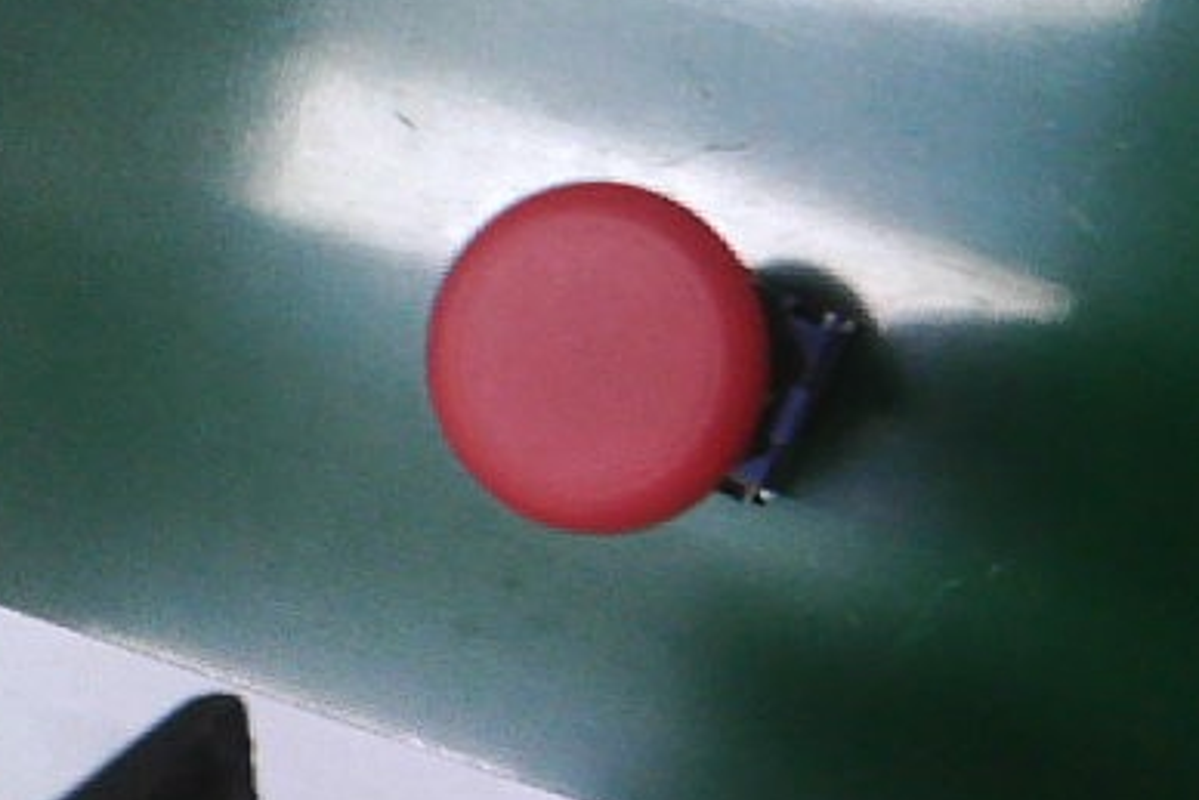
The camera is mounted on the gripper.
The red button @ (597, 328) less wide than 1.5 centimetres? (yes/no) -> No.
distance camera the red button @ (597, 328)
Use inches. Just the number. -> 6.0
